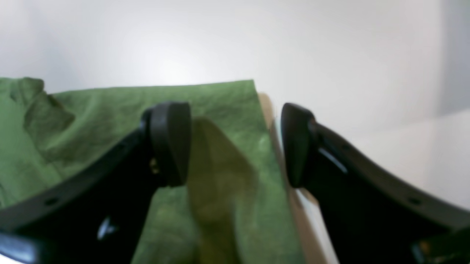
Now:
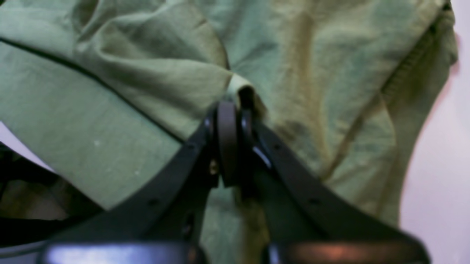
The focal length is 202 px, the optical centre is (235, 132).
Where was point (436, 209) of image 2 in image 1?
out of view
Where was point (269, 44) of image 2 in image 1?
out of view
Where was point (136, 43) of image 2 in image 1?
out of view
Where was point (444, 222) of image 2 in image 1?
out of view
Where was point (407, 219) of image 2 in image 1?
out of view
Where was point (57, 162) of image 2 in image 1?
out of view
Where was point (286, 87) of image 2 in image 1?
out of view
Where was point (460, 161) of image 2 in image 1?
out of view
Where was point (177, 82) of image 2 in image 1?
out of view
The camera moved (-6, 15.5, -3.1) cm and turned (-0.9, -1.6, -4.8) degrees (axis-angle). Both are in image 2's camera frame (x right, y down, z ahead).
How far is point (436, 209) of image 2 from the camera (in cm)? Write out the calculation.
Same point in image 1: out of view, so can't triangulate
Depth: about 11.3 cm
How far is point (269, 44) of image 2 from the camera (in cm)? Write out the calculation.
Same point in image 1: out of view, so can't triangulate
Depth: about 12.5 cm
